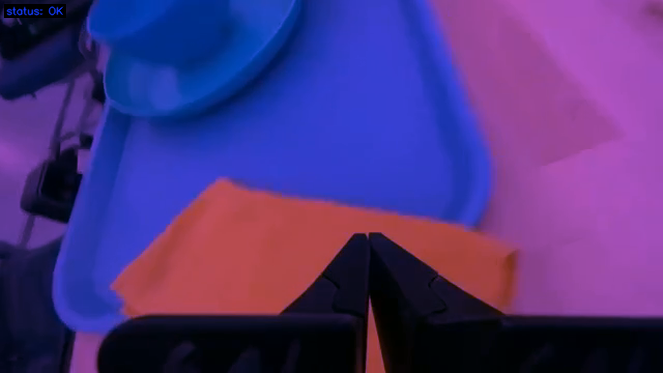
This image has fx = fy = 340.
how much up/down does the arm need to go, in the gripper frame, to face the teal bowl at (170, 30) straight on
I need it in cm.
8.3cm up
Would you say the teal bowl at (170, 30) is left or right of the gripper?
left
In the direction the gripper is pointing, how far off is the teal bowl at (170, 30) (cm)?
22.6cm
